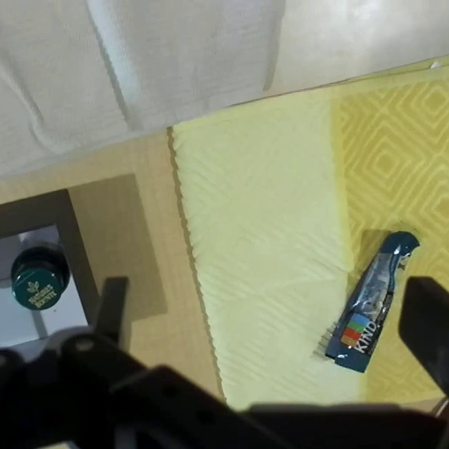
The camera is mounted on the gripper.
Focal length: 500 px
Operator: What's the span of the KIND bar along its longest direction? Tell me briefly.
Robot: Around 6.3 inches, longest side.
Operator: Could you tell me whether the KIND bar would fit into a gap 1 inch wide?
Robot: No.
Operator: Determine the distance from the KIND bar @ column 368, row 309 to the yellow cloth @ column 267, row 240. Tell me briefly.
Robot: About 5.4 inches.
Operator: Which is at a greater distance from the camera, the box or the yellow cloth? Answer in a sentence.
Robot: My answer is the yellow cloth.
